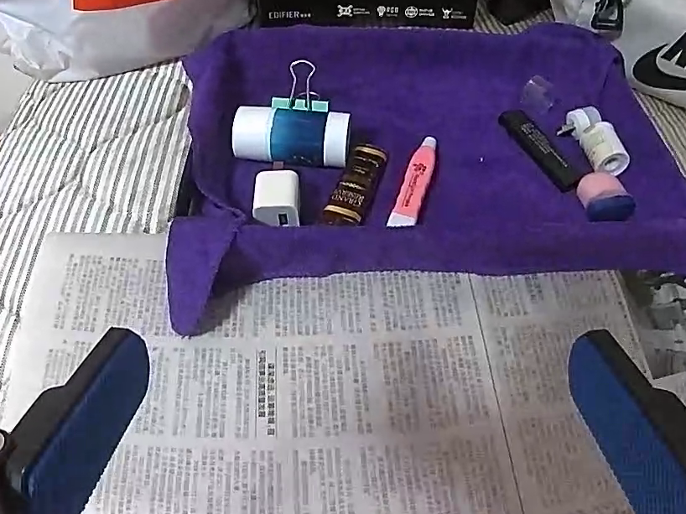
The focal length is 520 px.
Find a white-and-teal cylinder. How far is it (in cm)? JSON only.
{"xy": [289, 132], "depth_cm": 32.4}
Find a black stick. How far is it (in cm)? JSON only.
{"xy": [539, 151], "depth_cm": 35.0}
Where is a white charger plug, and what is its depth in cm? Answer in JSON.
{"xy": [276, 199], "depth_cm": 29.2}
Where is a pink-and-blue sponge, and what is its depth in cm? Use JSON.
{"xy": [605, 196], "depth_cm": 31.1}
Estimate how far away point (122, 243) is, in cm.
29.9
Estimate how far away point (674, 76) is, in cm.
39.4
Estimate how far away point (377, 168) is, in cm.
33.7
